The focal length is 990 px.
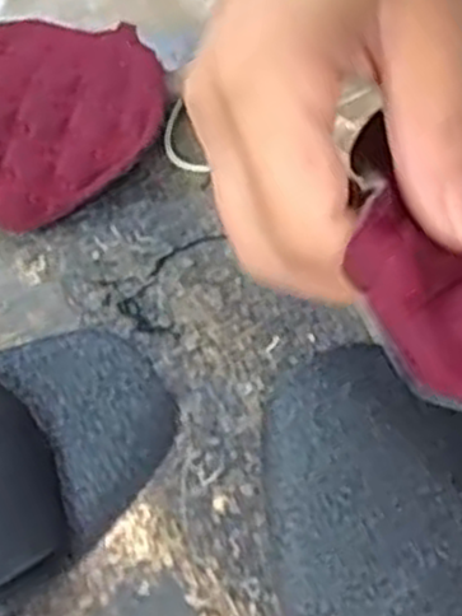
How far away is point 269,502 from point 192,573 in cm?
2.8

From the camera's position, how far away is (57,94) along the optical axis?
0.356m

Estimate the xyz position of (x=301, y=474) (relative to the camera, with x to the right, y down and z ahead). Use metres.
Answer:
(0.020, 0.046, 0.281)

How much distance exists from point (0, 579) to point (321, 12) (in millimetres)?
165

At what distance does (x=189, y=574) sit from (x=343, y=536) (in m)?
0.043

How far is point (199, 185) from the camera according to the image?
34.4cm

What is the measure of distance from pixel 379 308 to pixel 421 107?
4.9 centimetres

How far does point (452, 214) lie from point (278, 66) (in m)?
0.050

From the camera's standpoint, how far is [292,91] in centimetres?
20.7

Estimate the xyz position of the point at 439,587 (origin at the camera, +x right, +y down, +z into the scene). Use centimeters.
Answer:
(5.3, 7.1, 25.7)

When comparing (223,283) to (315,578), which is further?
(223,283)

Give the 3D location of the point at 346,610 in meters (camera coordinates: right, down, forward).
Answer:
(0.030, 0.077, 0.261)

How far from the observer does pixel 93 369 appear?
312 millimetres

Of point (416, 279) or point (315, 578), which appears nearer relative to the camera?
point (416, 279)

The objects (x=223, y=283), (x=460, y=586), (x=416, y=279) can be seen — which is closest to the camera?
(x=416, y=279)

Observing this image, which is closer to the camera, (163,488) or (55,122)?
(163,488)

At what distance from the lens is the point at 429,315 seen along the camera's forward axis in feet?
0.670

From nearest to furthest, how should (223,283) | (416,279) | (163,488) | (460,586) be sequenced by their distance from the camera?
1. (416,279)
2. (460,586)
3. (163,488)
4. (223,283)

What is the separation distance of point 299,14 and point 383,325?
7.0cm

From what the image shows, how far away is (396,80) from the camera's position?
0.218 m

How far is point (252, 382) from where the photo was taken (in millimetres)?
304

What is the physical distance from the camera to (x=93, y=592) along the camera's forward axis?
279 mm

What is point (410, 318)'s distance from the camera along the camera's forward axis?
20.2 cm
